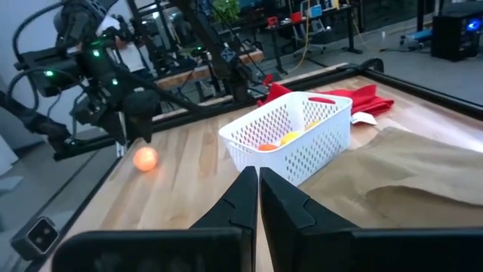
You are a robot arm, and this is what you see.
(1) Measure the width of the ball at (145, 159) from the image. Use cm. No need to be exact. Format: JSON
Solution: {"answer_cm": 5}
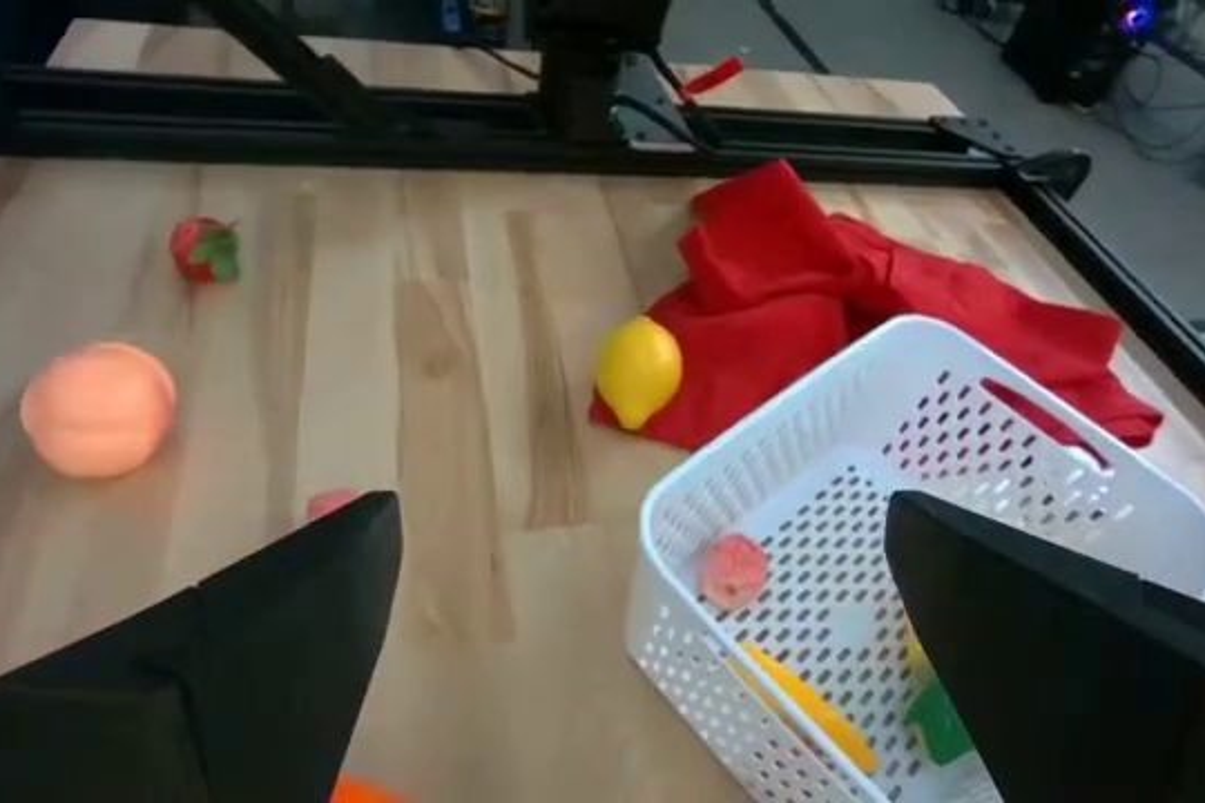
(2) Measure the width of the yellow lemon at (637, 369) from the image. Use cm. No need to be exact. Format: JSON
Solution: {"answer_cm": 4}
